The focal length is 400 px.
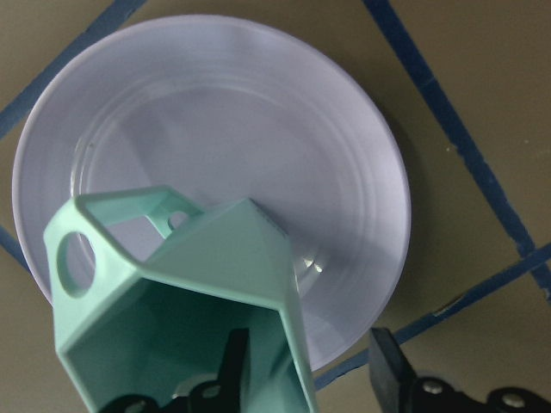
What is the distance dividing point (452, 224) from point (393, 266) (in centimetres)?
4.6

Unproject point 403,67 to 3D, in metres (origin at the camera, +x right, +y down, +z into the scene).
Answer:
(0.062, -0.070, 0.198)

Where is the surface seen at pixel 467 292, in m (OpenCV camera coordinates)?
(0.113, 0.050, 0.238)

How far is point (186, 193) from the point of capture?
0.725 feet

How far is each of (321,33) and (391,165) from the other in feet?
0.239

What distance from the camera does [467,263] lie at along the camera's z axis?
23.2 centimetres

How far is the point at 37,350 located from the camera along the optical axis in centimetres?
26.3

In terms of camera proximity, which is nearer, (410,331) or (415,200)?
(415,200)

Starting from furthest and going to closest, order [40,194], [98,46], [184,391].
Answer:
[40,194] > [98,46] > [184,391]

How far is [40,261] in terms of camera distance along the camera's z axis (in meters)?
0.215

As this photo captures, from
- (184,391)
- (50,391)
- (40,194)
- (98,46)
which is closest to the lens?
(184,391)

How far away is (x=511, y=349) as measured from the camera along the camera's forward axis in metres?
0.250

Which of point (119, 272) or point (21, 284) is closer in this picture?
point (119, 272)

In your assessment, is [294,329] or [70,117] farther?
[70,117]

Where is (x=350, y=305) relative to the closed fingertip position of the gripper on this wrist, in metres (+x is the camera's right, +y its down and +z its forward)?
(0.029, -0.002, 0.065)

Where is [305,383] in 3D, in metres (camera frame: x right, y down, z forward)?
(0.009, 0.061, 0.139)

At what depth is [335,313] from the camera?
9.05 inches

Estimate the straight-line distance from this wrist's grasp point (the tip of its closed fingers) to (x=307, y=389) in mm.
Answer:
22

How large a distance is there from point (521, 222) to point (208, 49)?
0.625 ft

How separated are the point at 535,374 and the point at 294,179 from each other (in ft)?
0.668

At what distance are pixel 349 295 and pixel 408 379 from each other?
0.358 feet

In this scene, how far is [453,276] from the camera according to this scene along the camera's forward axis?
23.5 cm

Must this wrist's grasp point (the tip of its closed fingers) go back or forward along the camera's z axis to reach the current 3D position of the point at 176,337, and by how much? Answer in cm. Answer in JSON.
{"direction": "forward", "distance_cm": 2.9}

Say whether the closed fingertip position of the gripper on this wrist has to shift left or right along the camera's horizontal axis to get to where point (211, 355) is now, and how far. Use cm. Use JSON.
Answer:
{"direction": "left", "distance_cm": 4.4}

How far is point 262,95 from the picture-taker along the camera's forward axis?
20.0 cm

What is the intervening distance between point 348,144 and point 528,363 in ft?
0.615

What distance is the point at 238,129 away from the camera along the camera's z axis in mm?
208
